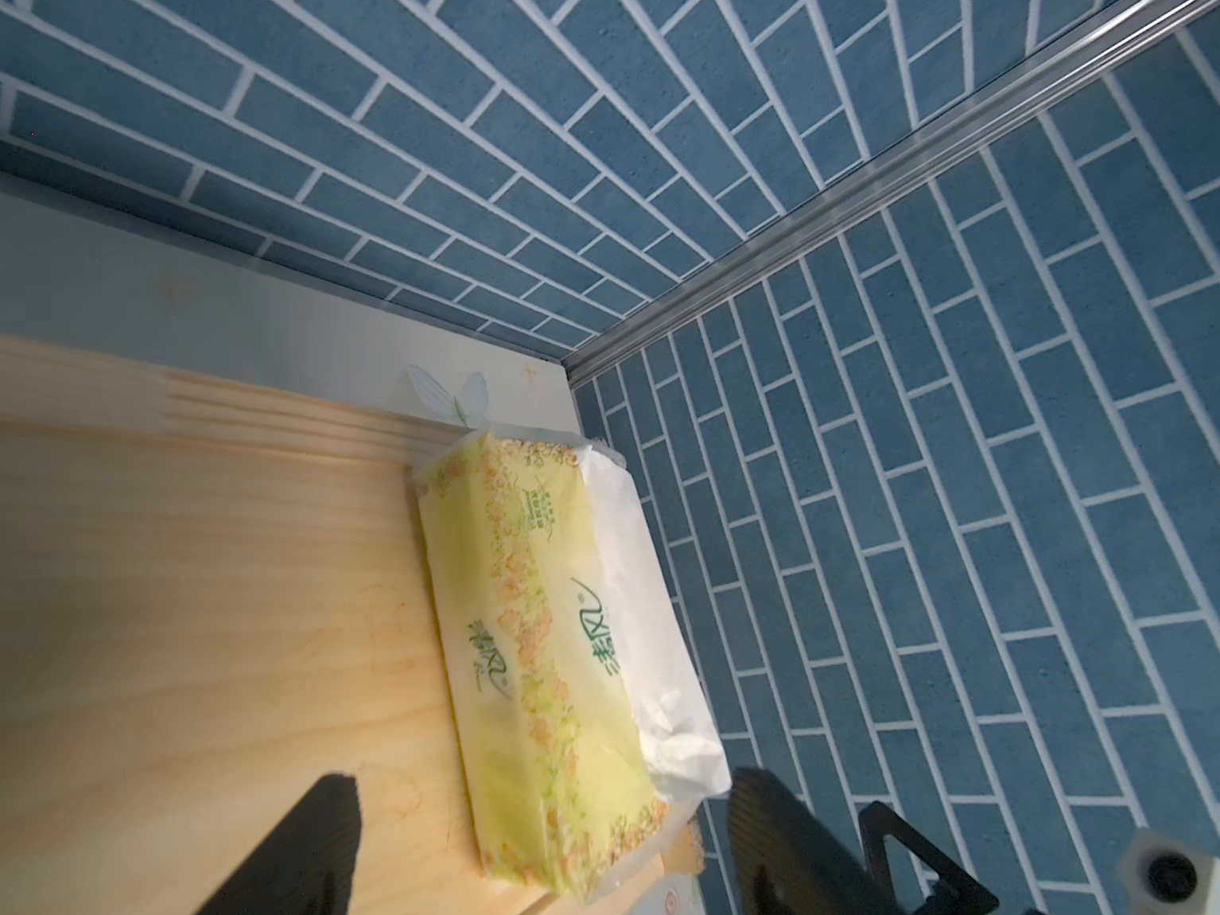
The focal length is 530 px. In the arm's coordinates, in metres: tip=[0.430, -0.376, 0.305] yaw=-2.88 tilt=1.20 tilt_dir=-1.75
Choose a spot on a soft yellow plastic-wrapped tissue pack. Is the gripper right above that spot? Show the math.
Soft yellow plastic-wrapped tissue pack: at (568, 804)
Where the gripper would land: (336, 789)
Gap right in the picture ≈ 0.049 m
Gap up in the picture ≈ -0.003 m
Picture right, in the arm's axes = (cos(yaw), sin(yaw)) = (cos(-2.88), sin(-2.88)) = (-0.966, -0.259)
Picture up, in the arm's axes = (-sin(yaw), cos(yaw)) = (0.259, -0.966)
Move = gap right * picture right + gap up * picture up = 0.049 * (-0.966, -0.259) + (-0.003) * (0.259, -0.966) = (-0.048, -0.010) m
Goal = tip + move = (0.430, -0.376) + (-0.048, -0.010) = (0.382, -0.386) m
Length of the move = sqrt((-0.048)^2 + (-0.010)^2) = 0.049 m
Lined up (within 0.02 m)? 0.049 >= 0.02, so no
